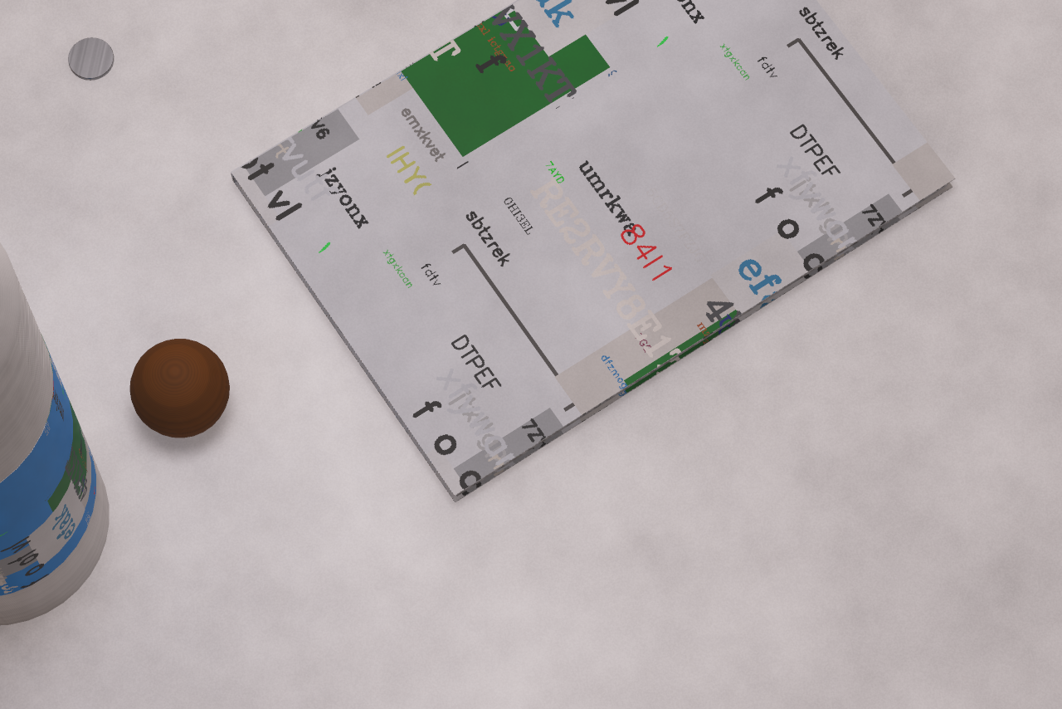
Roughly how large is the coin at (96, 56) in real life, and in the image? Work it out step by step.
Actual span ≈ 1.9 cm
Endpoints: (70, 65), (112, 51)
Apparent span = √((112 − 70)² + (65 − 51)²) = 44 px
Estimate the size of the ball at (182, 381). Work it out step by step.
Actual span ≈ 3.9 cm
Endpoints: (157, 432), (201, 344)
Apparent span = √((201 − 157)² + (432 − 344)²) = 98 px
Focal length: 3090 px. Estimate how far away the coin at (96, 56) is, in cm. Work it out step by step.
Distance from the camera = focal length × actual span ÷ apparent span = 3090 × 1.9 ÷ 44 = 133.4 cm
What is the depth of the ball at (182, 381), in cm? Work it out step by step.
Distance from the camera = focal length × actual span ÷ apparent span = 3090 × 3.9 ÷ 98 = 123.0 cm
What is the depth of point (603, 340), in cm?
125.7
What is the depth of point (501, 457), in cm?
123.9
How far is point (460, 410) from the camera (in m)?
1.246
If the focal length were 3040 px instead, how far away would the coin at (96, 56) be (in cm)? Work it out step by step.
Distance from the camera = focal length × actual span ÷ apparent span = 3040 × 1.9 ÷ 44 = 131.3 cm
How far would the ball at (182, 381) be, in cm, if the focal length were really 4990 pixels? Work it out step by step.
Distance from the camera = focal length × actual span ÷ apparent span = 4990 × 3.9 ÷ 98 = 198.6 cm
